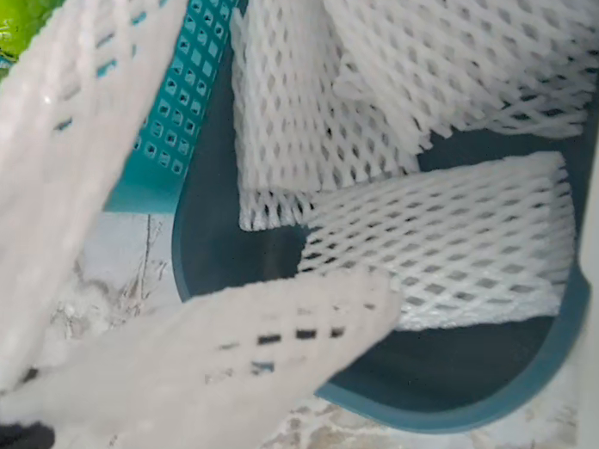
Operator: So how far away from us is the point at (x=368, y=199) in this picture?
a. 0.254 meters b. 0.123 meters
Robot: a
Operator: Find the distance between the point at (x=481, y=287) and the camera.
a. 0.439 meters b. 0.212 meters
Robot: b
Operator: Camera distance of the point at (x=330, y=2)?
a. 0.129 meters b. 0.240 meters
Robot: b
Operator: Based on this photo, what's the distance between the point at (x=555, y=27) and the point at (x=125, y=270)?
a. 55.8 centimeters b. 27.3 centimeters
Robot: b
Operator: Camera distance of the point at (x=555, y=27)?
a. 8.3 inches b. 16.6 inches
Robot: a
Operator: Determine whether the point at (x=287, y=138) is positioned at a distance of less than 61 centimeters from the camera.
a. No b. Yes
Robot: b
